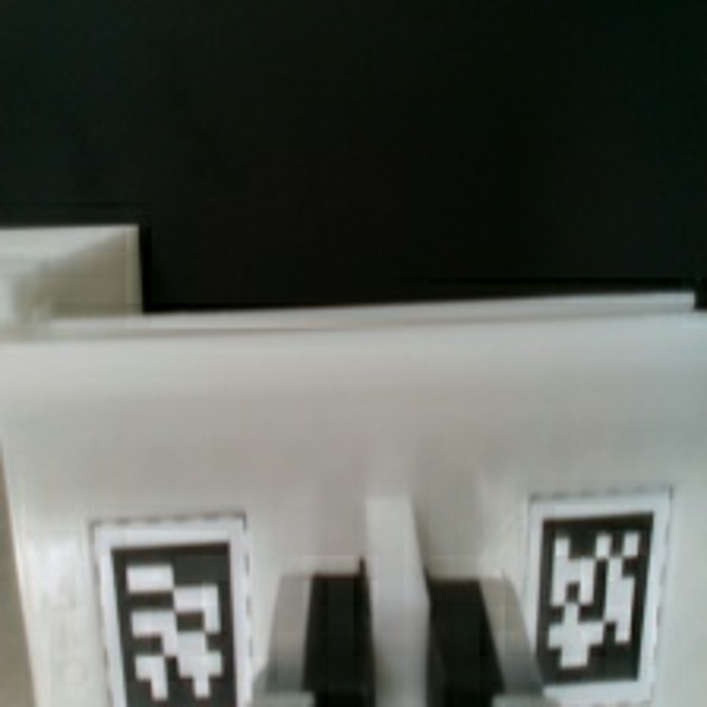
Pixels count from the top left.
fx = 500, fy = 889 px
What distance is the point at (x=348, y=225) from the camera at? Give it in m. Around 0.139 m.
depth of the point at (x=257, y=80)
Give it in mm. Around 134 mm.
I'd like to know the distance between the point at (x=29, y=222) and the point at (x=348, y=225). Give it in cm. Around 8.6 cm.
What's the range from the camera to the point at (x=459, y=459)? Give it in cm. Around 11.1 cm.
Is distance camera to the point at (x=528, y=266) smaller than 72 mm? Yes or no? No.
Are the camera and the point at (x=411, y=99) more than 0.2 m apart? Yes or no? No.
